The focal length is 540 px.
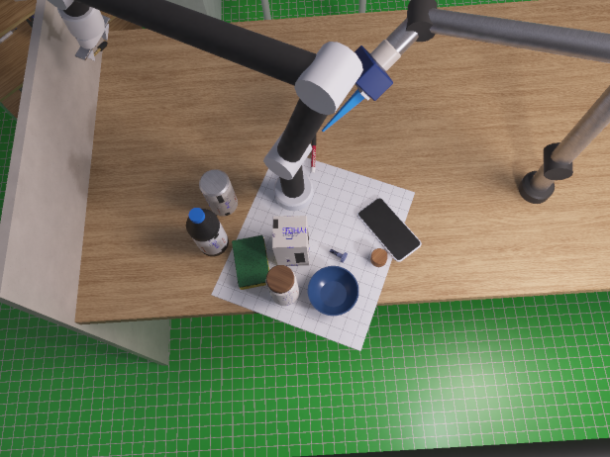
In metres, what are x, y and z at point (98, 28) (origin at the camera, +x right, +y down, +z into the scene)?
(-0.416, -0.404, 1.086)

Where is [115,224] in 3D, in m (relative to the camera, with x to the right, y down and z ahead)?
(-0.448, -0.010, 1.277)

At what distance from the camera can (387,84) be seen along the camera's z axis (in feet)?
3.33

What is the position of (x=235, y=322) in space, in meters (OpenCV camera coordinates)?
(-0.248, 0.336, 1.914)

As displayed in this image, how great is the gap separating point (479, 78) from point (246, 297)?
0.81 metres

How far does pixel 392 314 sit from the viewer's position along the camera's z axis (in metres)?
1.90

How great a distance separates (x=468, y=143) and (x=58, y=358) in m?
1.54

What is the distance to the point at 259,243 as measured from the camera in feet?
3.97

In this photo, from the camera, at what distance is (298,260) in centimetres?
118.0

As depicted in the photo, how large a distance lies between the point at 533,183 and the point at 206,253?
754 mm

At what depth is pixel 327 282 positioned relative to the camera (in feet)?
3.93

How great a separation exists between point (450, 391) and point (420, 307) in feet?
0.97

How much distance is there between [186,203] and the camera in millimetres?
1287

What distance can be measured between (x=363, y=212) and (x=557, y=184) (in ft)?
1.51

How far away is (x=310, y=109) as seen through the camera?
827 mm

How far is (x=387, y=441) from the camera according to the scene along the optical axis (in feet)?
5.74

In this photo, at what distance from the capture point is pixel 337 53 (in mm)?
750
